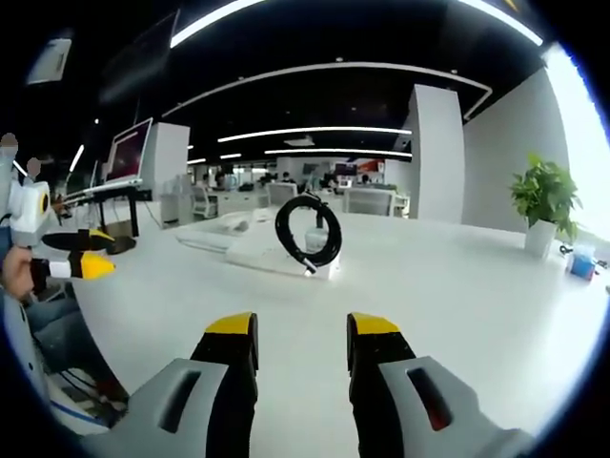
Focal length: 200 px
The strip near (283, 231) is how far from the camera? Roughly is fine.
26 centimetres
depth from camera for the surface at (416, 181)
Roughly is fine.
284 centimetres
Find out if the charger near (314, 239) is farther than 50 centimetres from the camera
no
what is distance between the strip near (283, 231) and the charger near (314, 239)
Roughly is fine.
7 centimetres
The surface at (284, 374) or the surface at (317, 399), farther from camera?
the surface at (284, 374)
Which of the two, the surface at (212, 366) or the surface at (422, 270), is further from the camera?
the surface at (422, 270)
